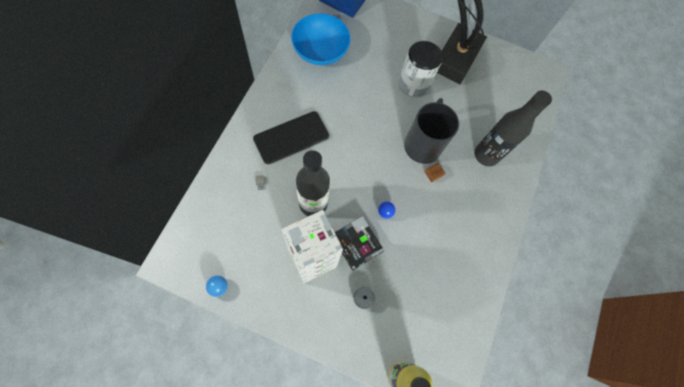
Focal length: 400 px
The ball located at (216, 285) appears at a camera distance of 0.724 m.
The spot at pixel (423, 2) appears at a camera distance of 2.088 m.
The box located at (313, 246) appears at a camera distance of 0.602 m.
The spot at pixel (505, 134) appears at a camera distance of 0.756 m.
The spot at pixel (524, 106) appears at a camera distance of 0.703 m.
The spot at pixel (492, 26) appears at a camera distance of 1.908 m.
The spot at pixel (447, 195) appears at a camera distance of 0.852 m.
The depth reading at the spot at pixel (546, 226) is 1.731 m.
